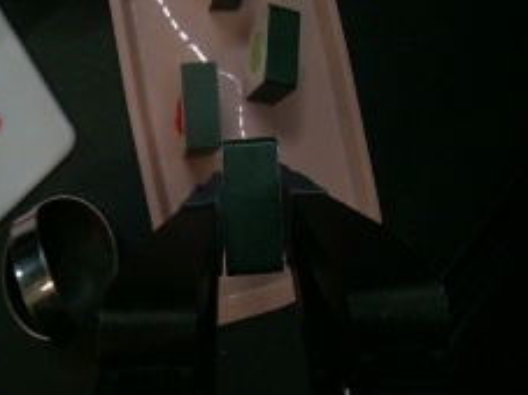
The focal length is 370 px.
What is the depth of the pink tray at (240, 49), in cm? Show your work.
Actual size ≈ 14.6 cm
Opposite edges: (123, 74), (339, 29)
Apparent size = √((339 - 123)² + (74 - 29)²) = 221 px
Distance from the camera = focal length · actual size / apparent size = 370 · 14.6 / 221 = 24.4 cm
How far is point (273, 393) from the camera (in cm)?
23.1
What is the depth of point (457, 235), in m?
0.27
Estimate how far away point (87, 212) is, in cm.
19.8
